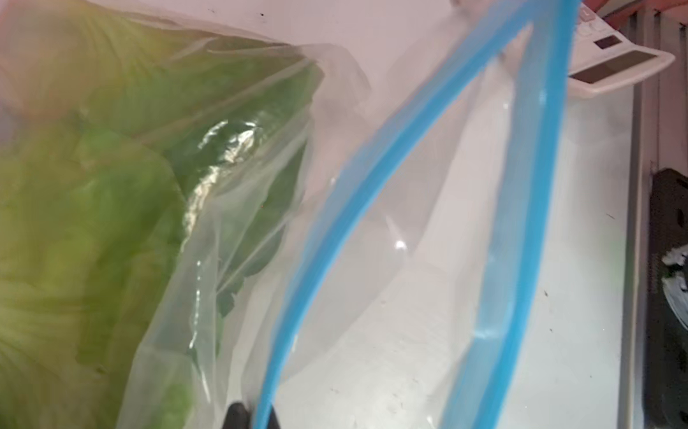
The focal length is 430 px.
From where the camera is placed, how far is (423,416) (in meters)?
0.27

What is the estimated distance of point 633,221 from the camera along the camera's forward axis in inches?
15.66

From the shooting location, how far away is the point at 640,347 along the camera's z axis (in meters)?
0.35

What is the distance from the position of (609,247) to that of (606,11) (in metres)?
0.31

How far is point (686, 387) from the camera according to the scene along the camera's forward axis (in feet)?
1.11

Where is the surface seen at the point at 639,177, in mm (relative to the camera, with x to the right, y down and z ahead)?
(236, -31, 422)

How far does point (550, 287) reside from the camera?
1.118 feet

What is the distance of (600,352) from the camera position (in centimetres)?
33.7

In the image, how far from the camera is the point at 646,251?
386 millimetres

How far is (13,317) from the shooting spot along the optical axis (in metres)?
0.12

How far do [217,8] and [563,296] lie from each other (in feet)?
1.04

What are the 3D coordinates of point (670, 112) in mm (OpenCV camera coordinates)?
(291, -91, 473)

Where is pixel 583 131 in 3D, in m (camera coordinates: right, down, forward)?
(0.196, -0.069, 0.420)

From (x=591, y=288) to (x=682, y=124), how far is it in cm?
21.8

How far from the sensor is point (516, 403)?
29.5 centimetres
